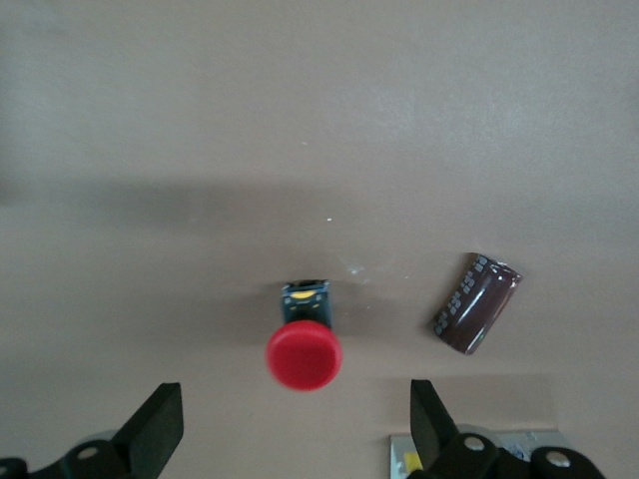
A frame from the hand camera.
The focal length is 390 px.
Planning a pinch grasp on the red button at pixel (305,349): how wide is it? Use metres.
0.038m.

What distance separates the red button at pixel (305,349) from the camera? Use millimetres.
198mm.

